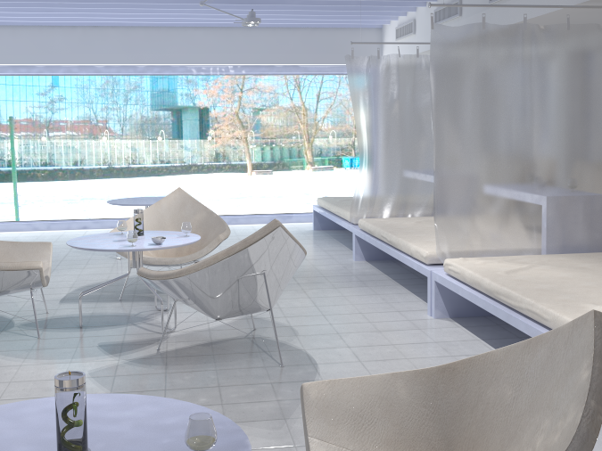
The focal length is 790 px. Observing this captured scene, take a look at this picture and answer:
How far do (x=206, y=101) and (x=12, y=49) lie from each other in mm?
2981

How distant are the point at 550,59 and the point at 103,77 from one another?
7599 millimetres

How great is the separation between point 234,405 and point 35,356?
1.40 metres

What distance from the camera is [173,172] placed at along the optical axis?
1143 cm

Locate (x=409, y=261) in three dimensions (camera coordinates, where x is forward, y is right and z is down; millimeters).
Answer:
(5505, 754, 249)

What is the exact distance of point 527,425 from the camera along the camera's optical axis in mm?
2016

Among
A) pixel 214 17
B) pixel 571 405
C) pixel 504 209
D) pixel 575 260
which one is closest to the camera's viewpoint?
pixel 571 405

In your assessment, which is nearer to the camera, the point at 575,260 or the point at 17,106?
the point at 575,260

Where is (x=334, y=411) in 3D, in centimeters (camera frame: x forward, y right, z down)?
(231, 10, 54)

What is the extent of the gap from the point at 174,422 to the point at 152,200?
583 cm

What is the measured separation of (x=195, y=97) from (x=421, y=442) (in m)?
9.60

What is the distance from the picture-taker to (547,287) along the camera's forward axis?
4.01 m

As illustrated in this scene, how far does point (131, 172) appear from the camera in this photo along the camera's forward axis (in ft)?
37.2

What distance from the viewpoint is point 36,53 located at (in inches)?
364

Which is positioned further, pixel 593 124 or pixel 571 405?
pixel 593 124

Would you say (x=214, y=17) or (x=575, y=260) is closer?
(x=575, y=260)

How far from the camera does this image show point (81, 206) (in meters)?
11.3

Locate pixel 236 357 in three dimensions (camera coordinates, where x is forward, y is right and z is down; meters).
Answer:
(4.25, -0.34, 0.70)

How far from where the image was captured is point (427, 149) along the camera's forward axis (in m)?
7.24

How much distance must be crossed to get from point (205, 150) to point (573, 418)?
32.8 ft

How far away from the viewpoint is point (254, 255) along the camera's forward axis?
4029 millimetres

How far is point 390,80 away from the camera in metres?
7.11

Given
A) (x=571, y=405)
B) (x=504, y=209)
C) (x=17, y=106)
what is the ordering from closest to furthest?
(x=571, y=405)
(x=504, y=209)
(x=17, y=106)
